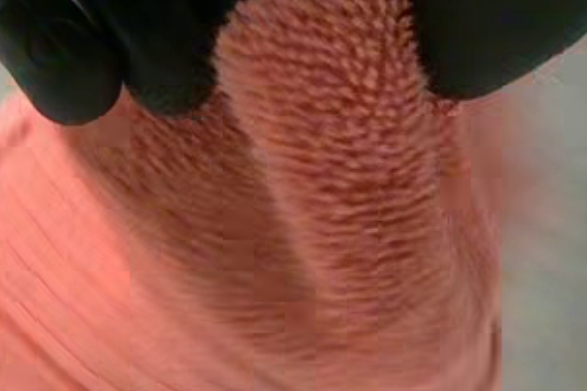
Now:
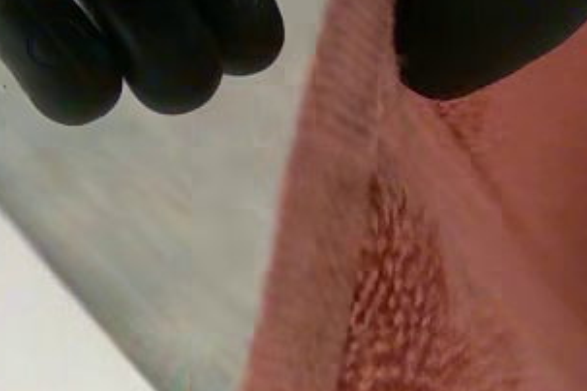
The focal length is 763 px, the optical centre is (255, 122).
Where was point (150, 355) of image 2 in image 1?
out of view
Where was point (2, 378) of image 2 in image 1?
out of view
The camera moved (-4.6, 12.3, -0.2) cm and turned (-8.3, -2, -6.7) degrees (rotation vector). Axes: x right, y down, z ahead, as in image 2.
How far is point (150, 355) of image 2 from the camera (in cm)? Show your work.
Match in image 1: out of view, so can't triangulate
Depth ≈ 58.1 cm
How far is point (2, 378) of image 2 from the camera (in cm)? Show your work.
Match in image 1: out of view, so can't triangulate
Depth ≈ 55.9 cm
